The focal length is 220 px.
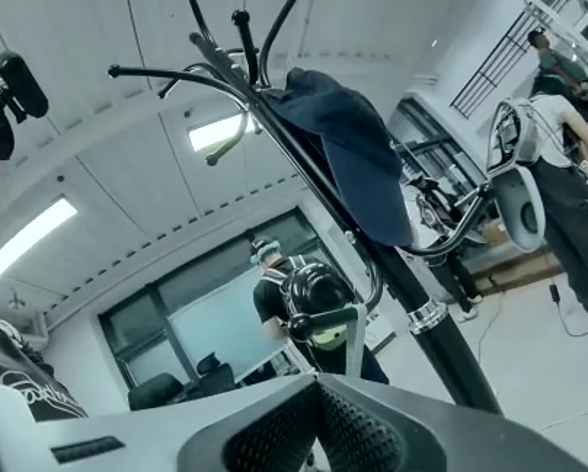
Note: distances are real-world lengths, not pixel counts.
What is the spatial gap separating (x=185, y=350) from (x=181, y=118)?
2.73m

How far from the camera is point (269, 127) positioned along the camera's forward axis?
291 mm

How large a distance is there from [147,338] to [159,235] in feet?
4.71

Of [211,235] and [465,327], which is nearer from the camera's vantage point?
[465,327]

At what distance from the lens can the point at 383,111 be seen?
114.99 inches

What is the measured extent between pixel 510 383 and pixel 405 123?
242.28 inches

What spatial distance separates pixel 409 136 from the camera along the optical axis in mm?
5021

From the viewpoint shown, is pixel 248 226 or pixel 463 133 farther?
pixel 463 133

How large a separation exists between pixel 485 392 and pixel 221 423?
0.950 ft

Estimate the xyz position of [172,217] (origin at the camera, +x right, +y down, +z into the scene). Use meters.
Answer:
(-1.529, -0.255, 2.650)

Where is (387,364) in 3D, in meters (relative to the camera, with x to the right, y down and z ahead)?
(1.051, 1.446, 2.076)

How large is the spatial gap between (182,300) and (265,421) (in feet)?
11.23

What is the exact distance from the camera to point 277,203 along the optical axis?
344.5cm

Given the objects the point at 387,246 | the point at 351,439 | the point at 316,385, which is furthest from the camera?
the point at 387,246

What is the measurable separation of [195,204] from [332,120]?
2.86m

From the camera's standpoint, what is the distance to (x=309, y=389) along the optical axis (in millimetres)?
83

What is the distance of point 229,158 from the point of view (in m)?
2.43

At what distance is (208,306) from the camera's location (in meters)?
2.97

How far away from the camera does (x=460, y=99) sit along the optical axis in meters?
4.56

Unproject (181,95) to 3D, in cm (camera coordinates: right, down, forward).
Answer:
(-83.7, -104.7, 144.8)

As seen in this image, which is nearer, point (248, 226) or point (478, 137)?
point (248, 226)

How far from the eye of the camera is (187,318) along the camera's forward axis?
2846 mm

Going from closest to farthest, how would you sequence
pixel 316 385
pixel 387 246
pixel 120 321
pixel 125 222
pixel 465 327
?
pixel 316 385, pixel 387 246, pixel 465 327, pixel 125 222, pixel 120 321
